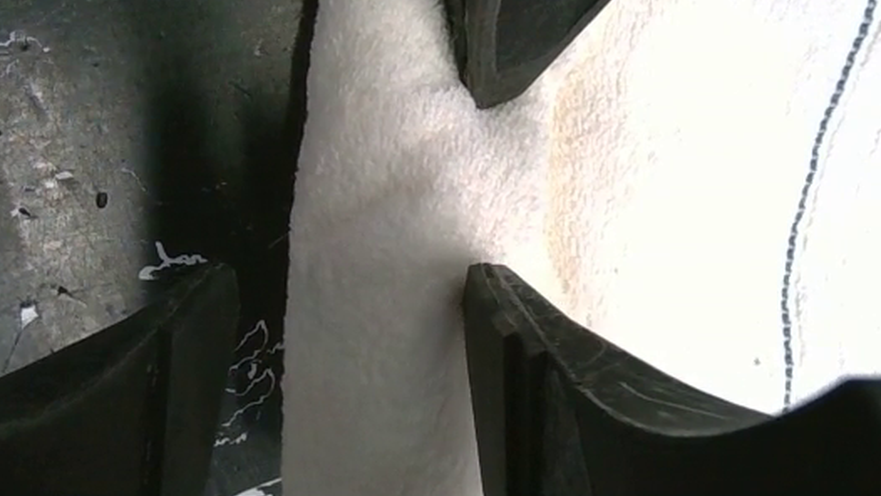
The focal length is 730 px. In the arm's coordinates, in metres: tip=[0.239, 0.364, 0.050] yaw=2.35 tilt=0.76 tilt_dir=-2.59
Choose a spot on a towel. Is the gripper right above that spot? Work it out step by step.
Towel: at (751, 178)
Where the gripper would land: (342, 267)
Offset right in the picture ≈ 0.110 m
Offset up in the picture ≈ 0.015 m
Picture right, in the arm's axes = (cos(yaw), sin(yaw)) = (cos(2.35), sin(2.35)) = (-0.703, 0.711)
Picture up, in the arm's axes = (-sin(yaw), cos(yaw)) = (-0.711, -0.703)
Move = offset right × picture right + offset up × picture up = 0.110 × (-0.703, 0.711) + 0.015 × (-0.711, -0.703) = (-0.088, 0.068) m
Goal = tip + move = (0.239, 0.364) + (-0.088, 0.068) = (0.151, 0.432) m
Length of the move = √((-0.088)² + 0.068²) = 0.111 m
Lined up (within 0.02 m)? 0.111 ≥ 0.02, so no
